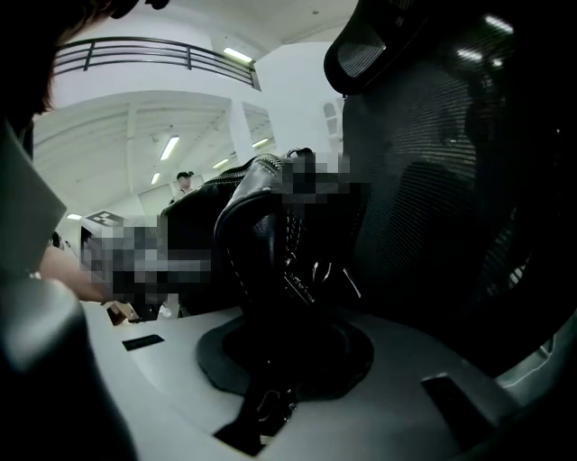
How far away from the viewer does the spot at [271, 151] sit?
4.97 m
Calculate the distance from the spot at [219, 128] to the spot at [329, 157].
2.88 m
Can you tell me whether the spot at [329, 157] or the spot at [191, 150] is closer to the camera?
The spot at [329, 157]
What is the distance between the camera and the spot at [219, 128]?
2.75 m
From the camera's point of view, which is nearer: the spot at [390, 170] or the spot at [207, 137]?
The spot at [390, 170]
